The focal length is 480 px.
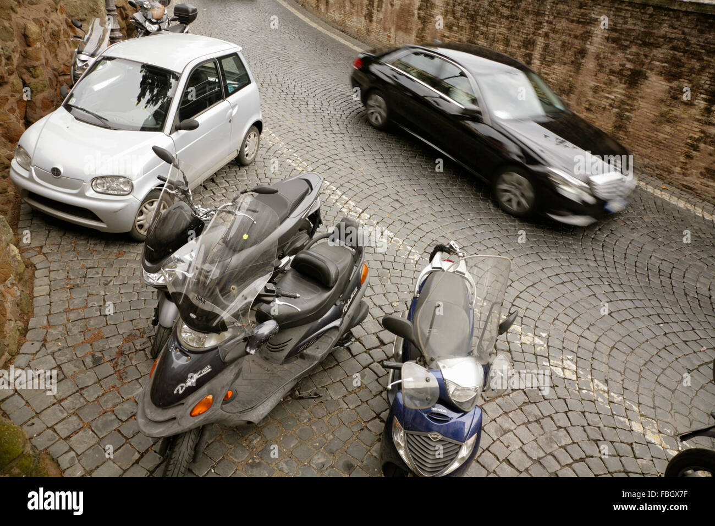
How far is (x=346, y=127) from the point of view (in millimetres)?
9195

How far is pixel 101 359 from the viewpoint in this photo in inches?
174

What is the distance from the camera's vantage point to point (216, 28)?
13961mm

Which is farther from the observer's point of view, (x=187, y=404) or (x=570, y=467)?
(x=570, y=467)

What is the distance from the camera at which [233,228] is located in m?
3.47

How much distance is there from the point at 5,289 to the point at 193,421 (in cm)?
268

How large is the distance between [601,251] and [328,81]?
7.33m

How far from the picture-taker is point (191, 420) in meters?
3.24

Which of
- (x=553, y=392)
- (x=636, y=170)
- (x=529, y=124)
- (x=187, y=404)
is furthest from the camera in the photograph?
(x=636, y=170)

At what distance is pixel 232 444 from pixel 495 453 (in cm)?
225

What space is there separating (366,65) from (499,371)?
23.8 ft

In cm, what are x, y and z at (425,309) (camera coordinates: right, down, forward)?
(53, 36, 371)

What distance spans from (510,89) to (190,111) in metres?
5.03

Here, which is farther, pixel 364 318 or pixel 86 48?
pixel 86 48

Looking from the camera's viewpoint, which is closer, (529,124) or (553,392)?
(553,392)

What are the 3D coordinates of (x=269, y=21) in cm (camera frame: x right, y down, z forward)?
(-287, -784, 1548)

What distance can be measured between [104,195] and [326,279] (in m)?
2.89

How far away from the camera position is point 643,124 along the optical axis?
9.45 metres

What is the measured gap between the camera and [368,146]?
872 cm

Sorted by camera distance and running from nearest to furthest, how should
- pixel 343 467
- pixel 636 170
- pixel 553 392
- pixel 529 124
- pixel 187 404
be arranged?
1. pixel 187 404
2. pixel 343 467
3. pixel 553 392
4. pixel 529 124
5. pixel 636 170

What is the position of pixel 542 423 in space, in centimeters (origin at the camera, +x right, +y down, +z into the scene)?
(173, 150, 445)

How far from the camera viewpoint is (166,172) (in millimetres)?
5691

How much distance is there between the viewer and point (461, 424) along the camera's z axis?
3279mm
